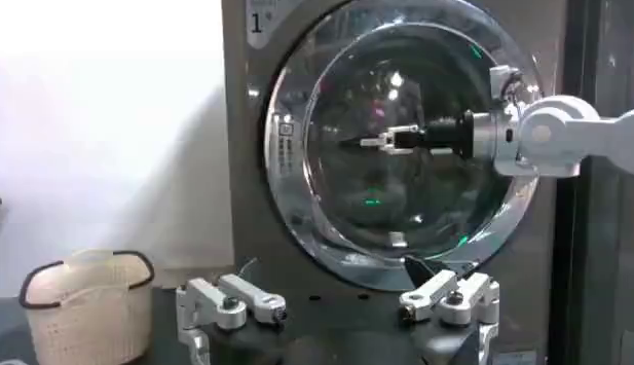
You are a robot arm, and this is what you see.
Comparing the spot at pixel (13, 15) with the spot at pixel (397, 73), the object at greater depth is the spot at pixel (13, 15).
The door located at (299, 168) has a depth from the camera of 0.614 m.
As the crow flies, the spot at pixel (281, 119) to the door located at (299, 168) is 0.092 m.
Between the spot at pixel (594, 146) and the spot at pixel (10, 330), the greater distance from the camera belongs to the spot at pixel (10, 330).
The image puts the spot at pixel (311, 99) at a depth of 0.607 m.
